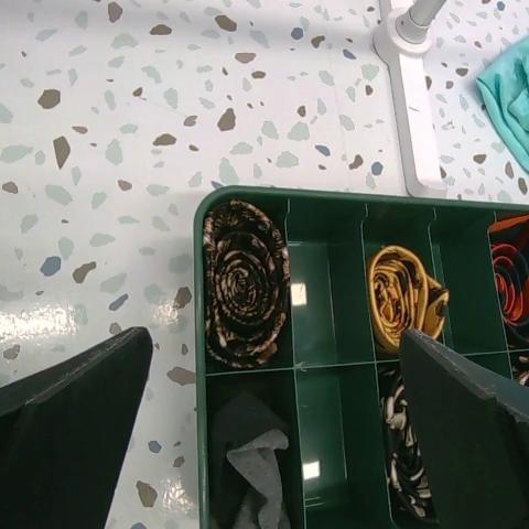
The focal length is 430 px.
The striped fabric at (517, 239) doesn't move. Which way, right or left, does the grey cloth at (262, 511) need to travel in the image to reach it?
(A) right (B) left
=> (A)
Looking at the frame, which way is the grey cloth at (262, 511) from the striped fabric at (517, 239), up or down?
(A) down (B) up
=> (A)
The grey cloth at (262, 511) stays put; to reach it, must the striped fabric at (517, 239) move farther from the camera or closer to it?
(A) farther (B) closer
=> (B)
